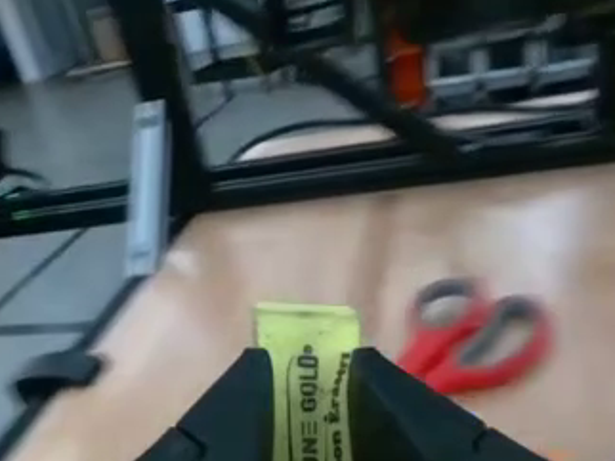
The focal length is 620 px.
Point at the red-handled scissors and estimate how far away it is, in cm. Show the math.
Location: (453, 345)
Opposite edges: (412, 322), (539, 363)
Apparent size = √((539 − 412)² + (363 − 322)²) = 133 px
Real size ≈ 6.2 cm
Distance from the camera = focal length × real size / apparent size = 620 × 6.2 / 133 = 28.9 cm
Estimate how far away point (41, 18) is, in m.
5.07
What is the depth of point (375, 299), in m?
0.37
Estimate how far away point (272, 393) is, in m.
0.09
